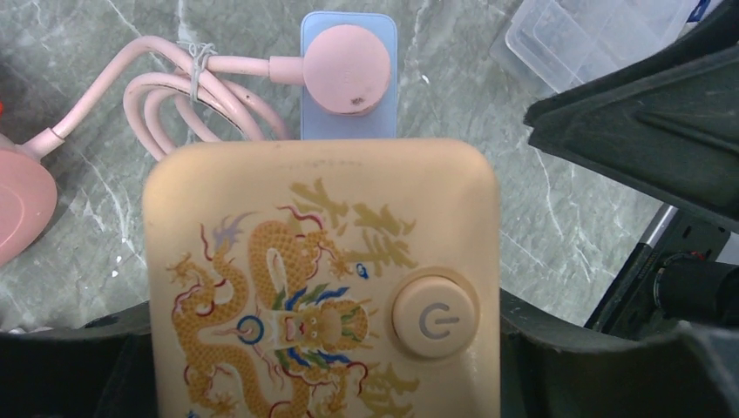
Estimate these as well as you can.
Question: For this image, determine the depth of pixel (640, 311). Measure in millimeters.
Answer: 379 millimeters

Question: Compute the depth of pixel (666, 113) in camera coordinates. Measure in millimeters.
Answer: 130 millimeters

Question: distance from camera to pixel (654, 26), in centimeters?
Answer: 34.9 centimeters

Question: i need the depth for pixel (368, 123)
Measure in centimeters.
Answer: 16.7 centimeters

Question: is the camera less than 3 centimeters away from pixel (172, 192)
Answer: no

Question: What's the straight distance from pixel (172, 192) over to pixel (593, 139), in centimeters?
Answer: 14.5 centimeters

